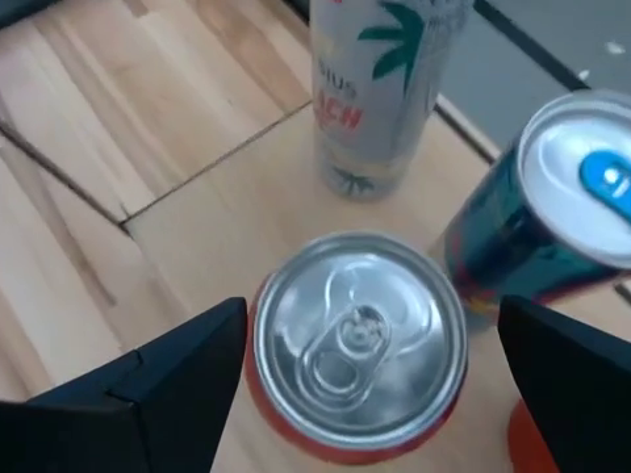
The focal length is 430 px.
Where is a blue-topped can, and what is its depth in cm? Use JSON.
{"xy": [588, 208], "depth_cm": 11.1}
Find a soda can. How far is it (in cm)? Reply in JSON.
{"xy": [358, 348], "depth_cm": 11.0}
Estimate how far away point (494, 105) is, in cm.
133.2
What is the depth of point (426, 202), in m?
0.255
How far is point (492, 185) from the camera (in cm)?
13.0
